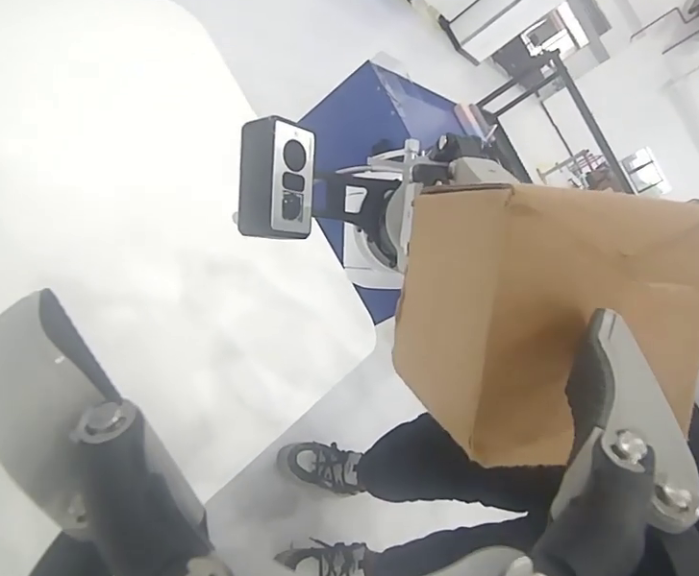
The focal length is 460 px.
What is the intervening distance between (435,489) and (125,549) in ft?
3.41

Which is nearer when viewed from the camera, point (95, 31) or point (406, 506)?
point (95, 31)

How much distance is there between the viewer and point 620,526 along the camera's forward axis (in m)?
0.06

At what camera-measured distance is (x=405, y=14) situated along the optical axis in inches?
186.28

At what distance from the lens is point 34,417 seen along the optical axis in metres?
0.07

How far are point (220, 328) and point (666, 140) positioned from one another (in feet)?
24.27

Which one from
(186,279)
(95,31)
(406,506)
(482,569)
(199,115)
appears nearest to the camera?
(482,569)

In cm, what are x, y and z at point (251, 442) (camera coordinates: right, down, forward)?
(-9.6, 15.1, 45.2)

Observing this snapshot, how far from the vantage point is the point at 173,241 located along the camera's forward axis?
19.28 inches

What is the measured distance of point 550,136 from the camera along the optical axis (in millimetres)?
5675

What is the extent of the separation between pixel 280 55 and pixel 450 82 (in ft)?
10.02

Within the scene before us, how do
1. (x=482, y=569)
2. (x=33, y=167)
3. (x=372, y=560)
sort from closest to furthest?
(x=482, y=569)
(x=33, y=167)
(x=372, y=560)

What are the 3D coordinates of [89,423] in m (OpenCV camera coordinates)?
(-0.041, 0.022, 0.074)

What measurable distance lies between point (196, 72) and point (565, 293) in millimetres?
661

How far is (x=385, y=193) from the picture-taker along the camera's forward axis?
326 mm

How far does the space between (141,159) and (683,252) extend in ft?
1.68

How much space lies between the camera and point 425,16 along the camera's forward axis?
5250 millimetres

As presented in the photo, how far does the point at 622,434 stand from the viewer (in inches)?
3.27

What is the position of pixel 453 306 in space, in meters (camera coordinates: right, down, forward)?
(0.034, 0.006, 0.151)

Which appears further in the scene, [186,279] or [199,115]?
[199,115]

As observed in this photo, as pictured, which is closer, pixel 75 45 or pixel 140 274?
pixel 140 274

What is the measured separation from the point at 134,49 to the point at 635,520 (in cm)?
68.0

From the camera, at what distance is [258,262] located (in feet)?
1.88
